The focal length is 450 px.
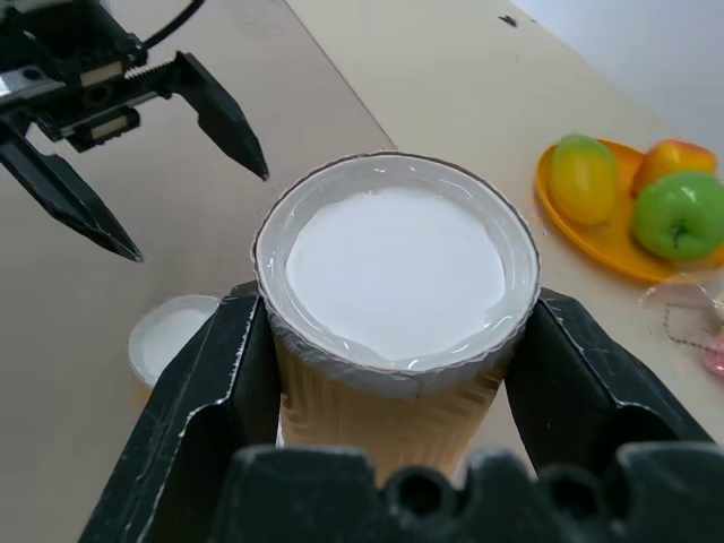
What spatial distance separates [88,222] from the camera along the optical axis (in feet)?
0.556

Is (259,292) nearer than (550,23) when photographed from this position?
Yes

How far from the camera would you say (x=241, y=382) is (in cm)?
6.2

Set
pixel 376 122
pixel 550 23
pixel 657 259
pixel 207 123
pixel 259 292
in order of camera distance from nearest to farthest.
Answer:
pixel 259 292 < pixel 207 123 < pixel 657 259 < pixel 376 122 < pixel 550 23

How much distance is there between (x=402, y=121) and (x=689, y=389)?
36.0 cm

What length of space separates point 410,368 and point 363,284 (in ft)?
0.062

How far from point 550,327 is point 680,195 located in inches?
15.51

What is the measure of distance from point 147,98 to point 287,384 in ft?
0.622

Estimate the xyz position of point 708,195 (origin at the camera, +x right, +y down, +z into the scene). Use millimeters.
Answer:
(290, -62, 368)

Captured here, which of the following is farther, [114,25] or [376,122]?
[376,122]

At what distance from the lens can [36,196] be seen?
168mm

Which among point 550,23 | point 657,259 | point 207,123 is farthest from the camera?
point 550,23

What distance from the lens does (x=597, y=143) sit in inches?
17.01

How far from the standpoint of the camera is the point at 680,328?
14.39 inches

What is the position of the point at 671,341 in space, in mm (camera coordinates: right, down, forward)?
(254, 57, 361)

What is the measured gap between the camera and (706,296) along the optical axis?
0.363 meters

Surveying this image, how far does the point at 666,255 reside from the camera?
1.288 ft

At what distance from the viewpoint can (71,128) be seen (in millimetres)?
191

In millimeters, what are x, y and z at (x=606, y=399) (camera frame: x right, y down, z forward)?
(33, 17, 59)

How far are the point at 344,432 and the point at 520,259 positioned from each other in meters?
0.045

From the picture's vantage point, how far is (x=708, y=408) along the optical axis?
327 mm

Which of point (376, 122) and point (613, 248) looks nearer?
point (613, 248)
